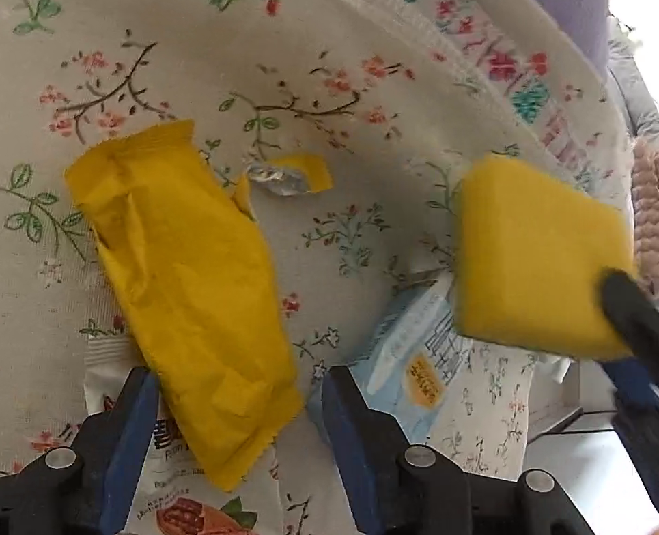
The range from the camera to pixel column 490, row 471 is 33.6 cm.
Of the pair pixel column 481, row 496 and pixel column 173, row 167, the one farther out is pixel column 173, row 167.
The depth at pixel column 175, row 248 is 12.4 cm.
The distance of pixel column 481, row 496 from pixel column 175, row 248 is about 10.9 cm.
The camera sees pixel column 296, row 329 at a depth of 19.4 cm.
The estimated depth of pixel column 558, row 51 from the camera is 15.4 cm.
Straight-line distance, pixel column 204, row 62 to pixel column 490, row 471: 38.4 cm.
